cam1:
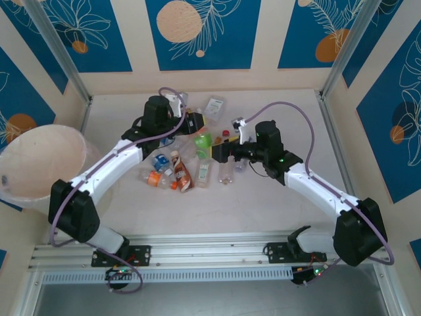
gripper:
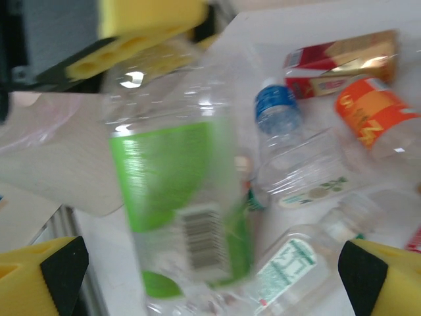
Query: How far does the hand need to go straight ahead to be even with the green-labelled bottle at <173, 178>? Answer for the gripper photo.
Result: 1.9 cm
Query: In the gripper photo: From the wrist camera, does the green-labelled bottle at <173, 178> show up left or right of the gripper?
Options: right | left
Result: left
